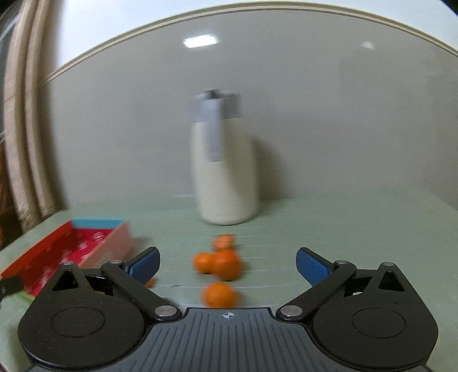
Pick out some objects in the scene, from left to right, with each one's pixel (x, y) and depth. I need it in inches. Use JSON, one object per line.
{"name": "red box", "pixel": [88, 243], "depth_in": 15.6}
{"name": "orange fruit", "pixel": [202, 262], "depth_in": 11.3}
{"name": "orange fruit", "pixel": [217, 295], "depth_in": 8.3}
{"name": "orange fruit", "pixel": [220, 242], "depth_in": 12.7}
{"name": "white thermal jug", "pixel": [225, 176], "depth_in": 15.6}
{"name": "orange fruit", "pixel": [227, 265], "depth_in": 10.4}

